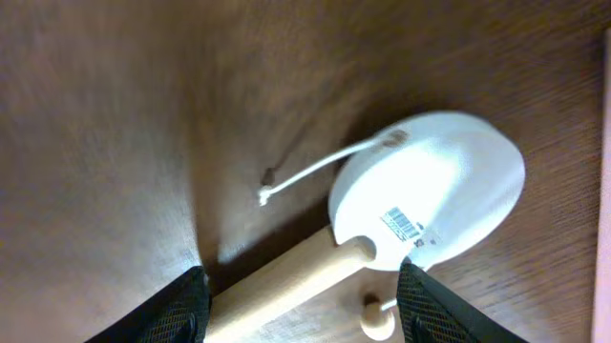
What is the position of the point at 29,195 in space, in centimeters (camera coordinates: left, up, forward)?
(7.5, -0.6, 8.3)

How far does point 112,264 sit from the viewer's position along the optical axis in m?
0.10

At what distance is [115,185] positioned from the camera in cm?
8.4

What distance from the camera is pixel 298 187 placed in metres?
0.09

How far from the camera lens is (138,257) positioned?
0.316 feet

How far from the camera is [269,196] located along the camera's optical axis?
0.09 m

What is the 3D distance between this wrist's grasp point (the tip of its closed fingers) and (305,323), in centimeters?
3.3

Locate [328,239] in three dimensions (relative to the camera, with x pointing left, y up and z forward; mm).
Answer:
(-6, -19, 86)

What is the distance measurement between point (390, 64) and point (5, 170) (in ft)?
0.33

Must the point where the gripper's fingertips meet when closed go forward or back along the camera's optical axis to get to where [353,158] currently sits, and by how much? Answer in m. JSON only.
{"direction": "back", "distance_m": 0.017}

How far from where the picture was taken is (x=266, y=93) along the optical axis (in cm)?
7.5

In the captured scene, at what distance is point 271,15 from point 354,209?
0.160ft

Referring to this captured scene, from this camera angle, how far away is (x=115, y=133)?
0.08 m

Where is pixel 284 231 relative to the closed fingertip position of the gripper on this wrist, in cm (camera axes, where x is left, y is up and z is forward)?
(0.6, 1.6, 0.0)

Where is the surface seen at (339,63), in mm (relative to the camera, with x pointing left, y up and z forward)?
(-8, 25, 72)

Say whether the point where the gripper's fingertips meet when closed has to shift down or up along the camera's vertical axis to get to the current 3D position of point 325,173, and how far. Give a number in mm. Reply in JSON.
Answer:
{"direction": "up", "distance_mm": 33}

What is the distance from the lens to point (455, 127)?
6.8 cm

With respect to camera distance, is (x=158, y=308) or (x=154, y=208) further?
(x=154, y=208)

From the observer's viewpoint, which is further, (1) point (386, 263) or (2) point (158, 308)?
(1) point (386, 263)

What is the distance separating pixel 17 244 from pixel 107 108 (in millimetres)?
56

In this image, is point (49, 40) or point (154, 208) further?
point (154, 208)

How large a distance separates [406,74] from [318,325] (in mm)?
96

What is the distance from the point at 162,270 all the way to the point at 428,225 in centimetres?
8.2

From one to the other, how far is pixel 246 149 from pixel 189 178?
18 millimetres

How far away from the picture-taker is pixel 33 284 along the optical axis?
9.9cm
